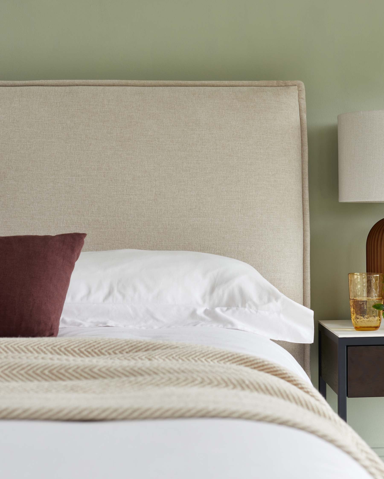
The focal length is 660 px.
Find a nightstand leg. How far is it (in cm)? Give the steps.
Location: (342, 380)
Opposite edges: (342, 339), (344, 420)
Span in pixels = √((344 − 342)² + (420 − 339)²) = 81 px
Physical span ≈ 20.6 cm
Distance = focal length × physical span ÷ span in pixels = 660 × 20.6 ÷ 81 = 167.9 cm
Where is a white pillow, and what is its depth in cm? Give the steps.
Location: (179, 293)
Opposite edges: (71, 282), (311, 311)
Span in pixels = √((311 − 71)² + (311 − 282)²) = 242 px
Physical span ≈ 56.3 cm
Distance = focal length × physical span ÷ span in pixels = 660 × 56.3 ÷ 242 = 153.5 cm
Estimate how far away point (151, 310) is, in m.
1.502
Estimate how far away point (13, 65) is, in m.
1.969
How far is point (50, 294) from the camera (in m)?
1.388
